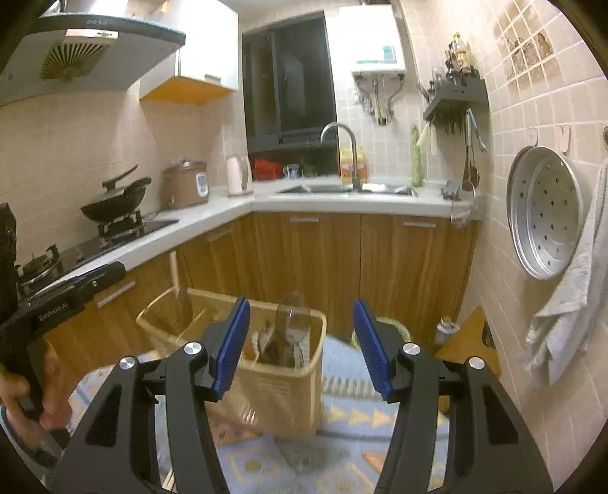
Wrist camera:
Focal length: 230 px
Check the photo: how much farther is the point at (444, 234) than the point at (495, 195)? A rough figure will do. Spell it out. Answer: Twenty-five centimetres.
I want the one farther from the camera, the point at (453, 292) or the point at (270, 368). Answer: The point at (453, 292).
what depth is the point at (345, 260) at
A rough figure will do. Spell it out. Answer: One hundred five centimetres.
